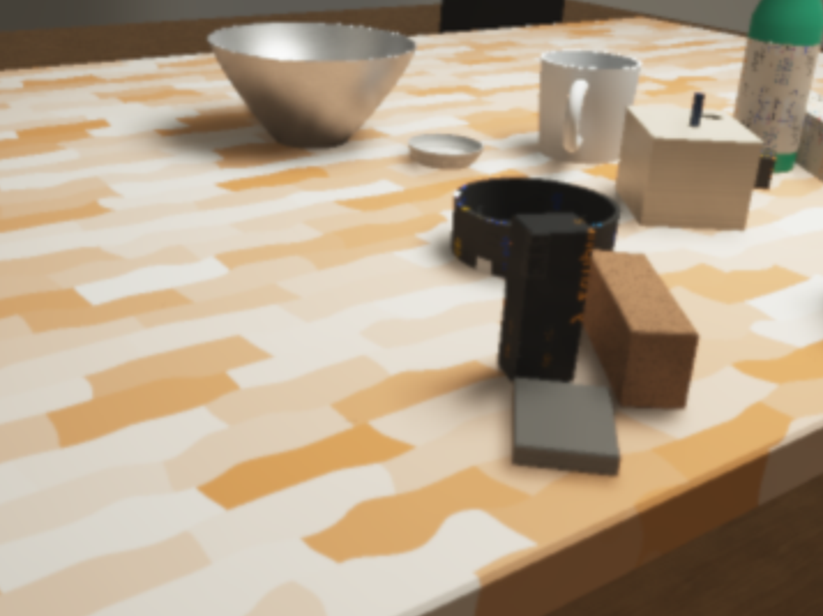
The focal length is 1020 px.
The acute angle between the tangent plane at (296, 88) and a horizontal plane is 60°.
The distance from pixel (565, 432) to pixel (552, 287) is 6cm.
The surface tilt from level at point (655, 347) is 90°.
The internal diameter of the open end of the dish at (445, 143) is 5cm.
